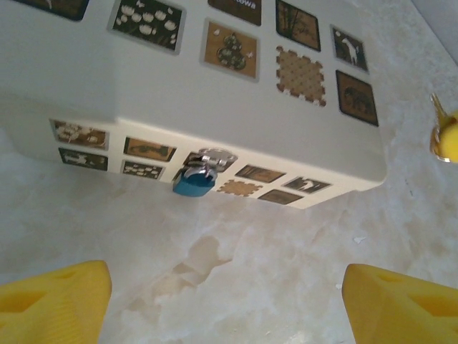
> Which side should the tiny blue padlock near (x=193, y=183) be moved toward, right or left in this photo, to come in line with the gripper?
right
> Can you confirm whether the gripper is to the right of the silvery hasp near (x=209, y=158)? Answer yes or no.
yes
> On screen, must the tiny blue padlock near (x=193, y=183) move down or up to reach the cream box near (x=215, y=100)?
up
